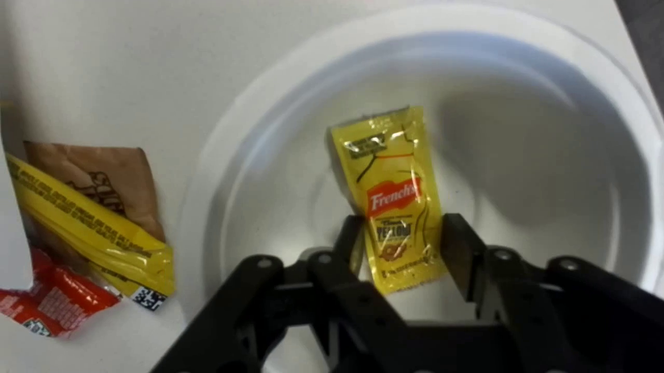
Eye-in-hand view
Quick check: width of the yellow mustard packet near <381, 144>? (in m) Round it. Number only.
0.03

How long is the yellow mustard packet near <381, 144>, as best you can tell? (in m) Round it. Number only.
0.08

